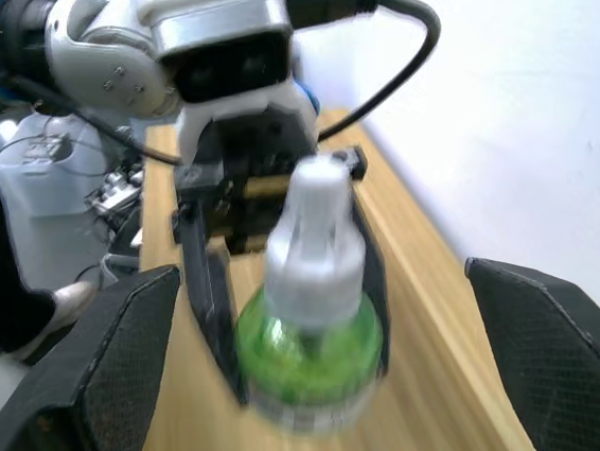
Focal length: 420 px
(1) Depth estimate for the surface at [136, 364], please. Reply in plain English.
Solution: Its depth is about 7.4 centimeters.
(2) How much is the distance from the surface at [310, 277] to the surface at [211, 221]? Reply in plain English.
Solution: Best guess: 6.7 centimeters.
(3) If I'm looking through this camera, how far away is the surface at [50, 27]? Reply in plain English.
Solution: The depth is 20.0 centimeters.
